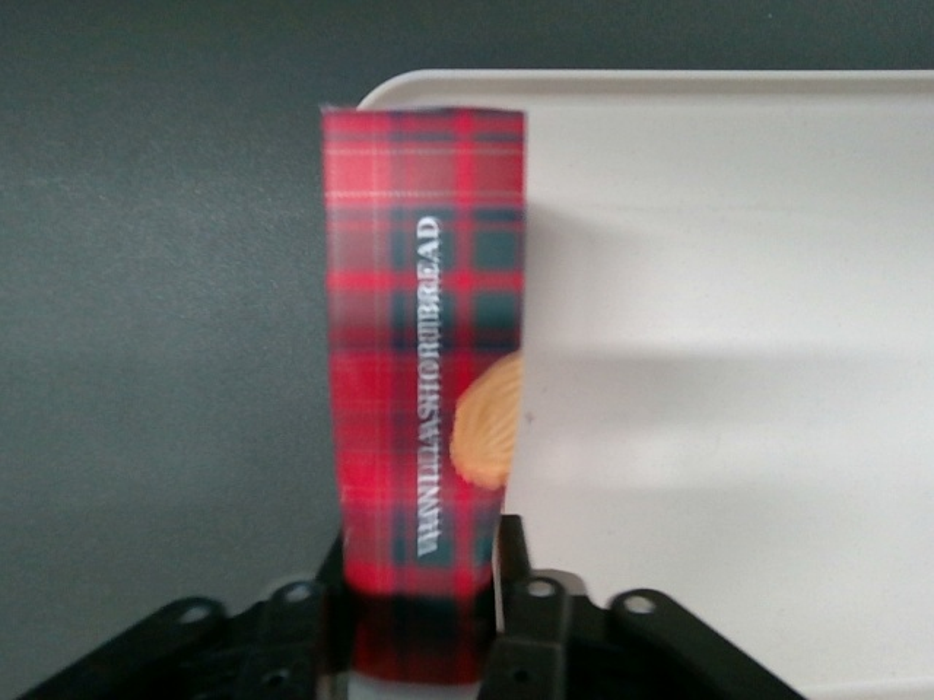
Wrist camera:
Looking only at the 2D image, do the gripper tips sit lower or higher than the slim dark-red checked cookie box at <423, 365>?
lower
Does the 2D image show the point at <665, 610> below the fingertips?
yes
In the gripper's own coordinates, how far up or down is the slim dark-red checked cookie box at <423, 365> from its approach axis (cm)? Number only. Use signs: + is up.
5.9
